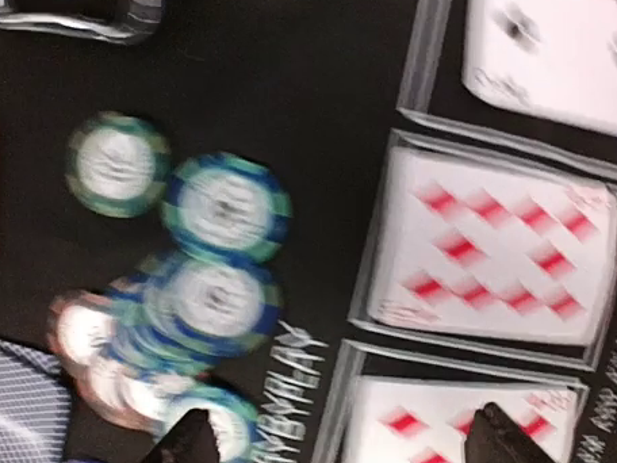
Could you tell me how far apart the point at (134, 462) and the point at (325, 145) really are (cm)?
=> 12.2 centimeters.
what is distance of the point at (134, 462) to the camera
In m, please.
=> 0.073 meters.
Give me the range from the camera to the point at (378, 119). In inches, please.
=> 6.3 inches.
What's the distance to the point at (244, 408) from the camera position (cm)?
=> 16.5 centimeters.
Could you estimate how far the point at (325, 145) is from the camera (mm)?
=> 163 millimeters.
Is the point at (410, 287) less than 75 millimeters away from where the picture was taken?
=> No.
